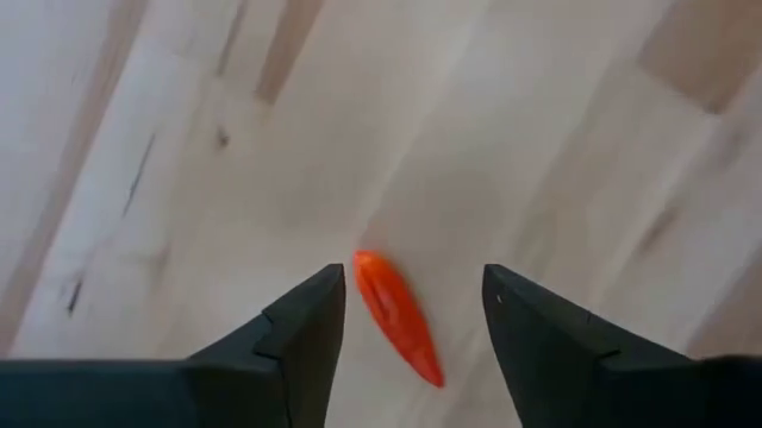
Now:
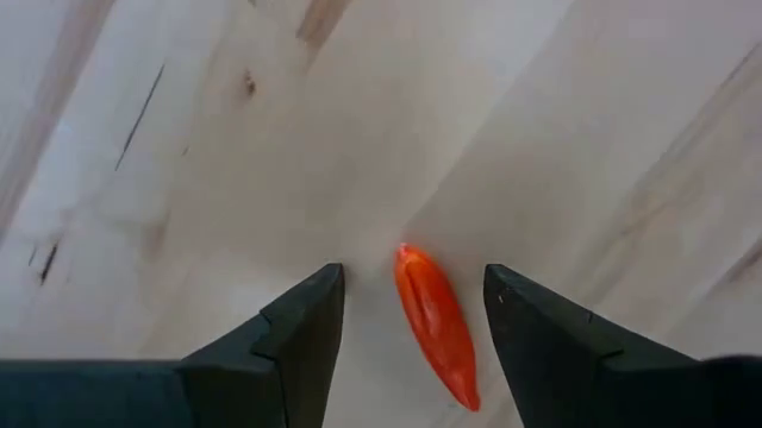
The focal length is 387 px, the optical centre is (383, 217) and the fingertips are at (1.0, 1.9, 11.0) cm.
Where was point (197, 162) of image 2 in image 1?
[188, 201]
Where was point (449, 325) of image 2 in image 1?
[406, 313]
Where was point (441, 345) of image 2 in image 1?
[401, 331]
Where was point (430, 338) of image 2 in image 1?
[391, 325]
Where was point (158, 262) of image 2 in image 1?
[163, 284]
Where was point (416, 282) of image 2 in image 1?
[371, 280]
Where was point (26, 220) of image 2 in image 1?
[55, 264]
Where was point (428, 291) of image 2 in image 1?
[383, 286]
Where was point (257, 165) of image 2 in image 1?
[235, 198]
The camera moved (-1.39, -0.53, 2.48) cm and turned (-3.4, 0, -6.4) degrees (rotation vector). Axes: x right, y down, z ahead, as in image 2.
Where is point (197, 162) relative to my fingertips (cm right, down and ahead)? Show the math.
In image 1: (188, 201)
Lens distortion: small
With the camera's turn undone = (188, 201) rotated by (3.4, 0, 6.4) degrees = (191, 156)
Parallax in x = 191 - 197 = -6 px, too small to triangulate
Depth ≈ 9.6 cm
Right of the camera = (x - centre x) × depth / focal length = (197 - 383) × 9.6 / 387 = -4.6 cm
Down from the camera = (y - centre y) × depth / focal length = (162 - 217) × 9.6 / 387 = -1.4 cm
From the fingertips = (right, down, depth) - fingertips = (-4.6, -1.4, 9.6) - (1.0, 1.9, 11.0) = (-5.6, -3.3, -1.4) cm
Between the fingers? no
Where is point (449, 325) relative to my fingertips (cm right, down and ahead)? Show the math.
In image 1: (406, 313)
Lens distortion: small
With the camera's turn undone = (406, 313) rotated by (3.4, 0, 6.4) degrees = (396, 291)
Parallax in x = 396 - 449 = -53 px
Pixels from centre = 396 - 383 = 13 px
Depth = (focal length × move right - pixels from centre × move ahead) / parallax = (387 × (-1.39) - 13 × 2.48) / (-53) = (-537.93 - 32.24) / (-53) = -570.17 / (-53) = 10.8 cm
Right of the camera = (x - centre x) × depth / focal length = (449 - 383) × 10.8 / 387 = 1.8 cm
Down from the camera = (y - centre y) × depth / focal length = (325 - 217) × 10.8 / 387 = 3.0 cm
From the fingertips = (right, down, depth) - fingertips = (1.8, 3.0, 10.8) - (1.0, 1.9, 11.0) = (0.8, 1.1, -0.2) cm
Between the fingers? maybe
